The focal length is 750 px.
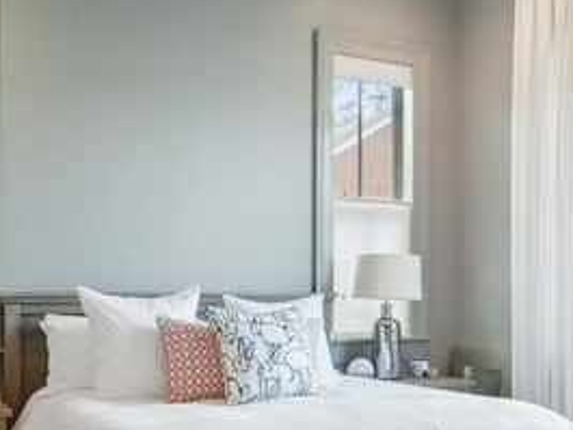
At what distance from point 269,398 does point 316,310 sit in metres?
1.10

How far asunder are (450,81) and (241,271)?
2066mm

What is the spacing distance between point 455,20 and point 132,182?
2617 mm

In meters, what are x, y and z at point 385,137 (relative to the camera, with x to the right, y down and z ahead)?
(0.65, -0.50, 5.13)

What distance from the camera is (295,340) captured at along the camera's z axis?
3303 mm

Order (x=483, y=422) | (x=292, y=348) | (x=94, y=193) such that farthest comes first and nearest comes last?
(x=94, y=193)
(x=292, y=348)
(x=483, y=422)

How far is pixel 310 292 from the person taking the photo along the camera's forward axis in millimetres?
4626

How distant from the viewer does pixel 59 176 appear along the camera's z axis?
3901mm

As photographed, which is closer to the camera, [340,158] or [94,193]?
[94,193]

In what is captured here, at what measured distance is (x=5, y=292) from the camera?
367 centimetres

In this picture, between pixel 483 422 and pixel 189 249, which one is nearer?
pixel 483 422

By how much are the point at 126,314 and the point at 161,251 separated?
29.9 inches

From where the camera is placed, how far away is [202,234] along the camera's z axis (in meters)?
4.30

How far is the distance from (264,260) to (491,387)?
168 cm

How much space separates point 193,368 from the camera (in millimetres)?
3168

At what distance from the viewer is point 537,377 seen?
441cm

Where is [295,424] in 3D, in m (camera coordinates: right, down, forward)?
(0.03, 0.71, 2.49)

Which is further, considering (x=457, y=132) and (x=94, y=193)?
(x=457, y=132)

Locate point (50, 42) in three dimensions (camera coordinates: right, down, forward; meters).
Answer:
(-1.24, -0.90, 3.94)

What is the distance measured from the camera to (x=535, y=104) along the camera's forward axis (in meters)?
4.63

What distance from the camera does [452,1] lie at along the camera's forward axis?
5.39m

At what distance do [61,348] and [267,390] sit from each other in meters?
1.04

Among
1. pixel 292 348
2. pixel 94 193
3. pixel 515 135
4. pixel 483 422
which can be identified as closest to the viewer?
pixel 483 422
